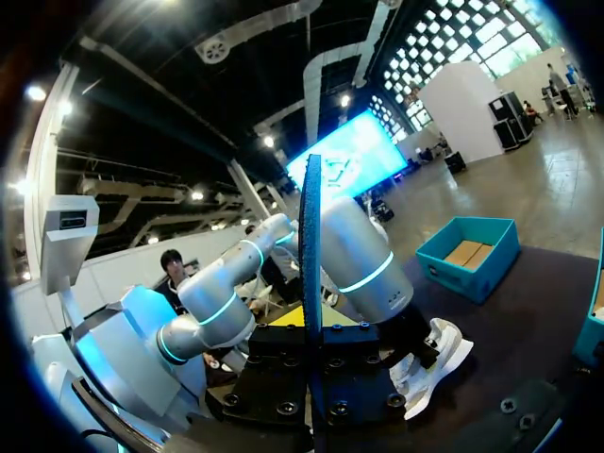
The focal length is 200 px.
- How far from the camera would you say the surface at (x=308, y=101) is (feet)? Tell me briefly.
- That's 17.5 ft.
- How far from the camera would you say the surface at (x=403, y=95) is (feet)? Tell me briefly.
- That's 17.8 ft.
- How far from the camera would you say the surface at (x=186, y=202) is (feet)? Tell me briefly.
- That's 18.6 ft.
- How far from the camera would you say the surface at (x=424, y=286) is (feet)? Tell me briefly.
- That's 2.5 ft.
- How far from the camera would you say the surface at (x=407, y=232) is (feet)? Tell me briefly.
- That's 11.2 ft.
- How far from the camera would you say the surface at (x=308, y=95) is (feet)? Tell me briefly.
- That's 16.7 ft.
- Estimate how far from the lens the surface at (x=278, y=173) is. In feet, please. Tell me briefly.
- Approximately 23.4 ft.
